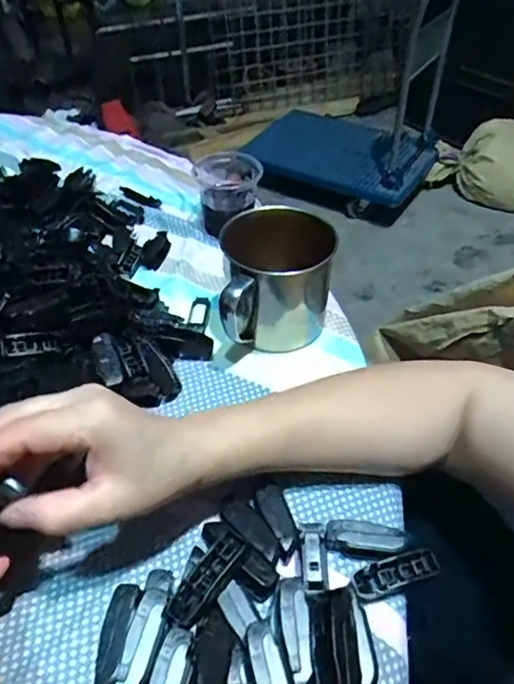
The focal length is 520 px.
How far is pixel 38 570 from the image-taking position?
1.062 ft

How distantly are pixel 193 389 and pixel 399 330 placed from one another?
0.781m

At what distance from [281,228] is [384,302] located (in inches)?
50.62

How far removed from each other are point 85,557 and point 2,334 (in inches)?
6.66

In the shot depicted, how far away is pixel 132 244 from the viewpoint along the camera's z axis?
1.755ft

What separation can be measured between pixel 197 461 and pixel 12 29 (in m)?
2.454

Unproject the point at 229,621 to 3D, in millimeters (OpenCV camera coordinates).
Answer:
(-15, 155, 290)

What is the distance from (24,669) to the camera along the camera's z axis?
0.942 ft

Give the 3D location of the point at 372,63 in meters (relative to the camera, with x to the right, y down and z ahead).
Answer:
(0.476, -1.149, 2.162)

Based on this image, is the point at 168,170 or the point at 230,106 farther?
the point at 230,106

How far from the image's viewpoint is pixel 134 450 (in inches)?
10.68

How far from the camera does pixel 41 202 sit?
0.569m

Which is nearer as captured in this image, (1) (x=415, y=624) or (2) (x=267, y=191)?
(1) (x=415, y=624)

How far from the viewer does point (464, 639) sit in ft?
1.391

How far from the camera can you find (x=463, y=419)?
13.72 inches

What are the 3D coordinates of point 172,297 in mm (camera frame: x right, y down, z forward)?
(-81, -43, 503)

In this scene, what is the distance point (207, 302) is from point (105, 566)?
0.244 m

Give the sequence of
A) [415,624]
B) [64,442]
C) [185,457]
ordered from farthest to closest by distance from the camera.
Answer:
1. [415,624]
2. [185,457]
3. [64,442]

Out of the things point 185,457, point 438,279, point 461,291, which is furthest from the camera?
point 438,279

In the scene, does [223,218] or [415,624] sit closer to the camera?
[415,624]

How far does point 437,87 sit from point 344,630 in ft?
7.428

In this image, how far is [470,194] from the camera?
2.139 metres

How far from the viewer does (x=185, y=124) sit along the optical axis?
8.915 feet
